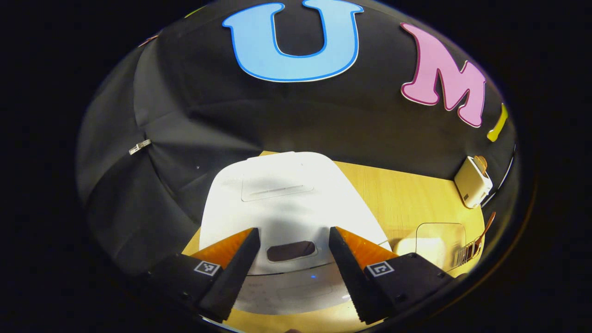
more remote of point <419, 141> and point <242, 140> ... point <242, 140>
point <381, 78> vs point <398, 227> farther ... point <398, 227>
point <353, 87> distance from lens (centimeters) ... 27.6
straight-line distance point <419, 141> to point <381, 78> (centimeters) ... 25.5
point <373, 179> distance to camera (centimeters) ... 48.8
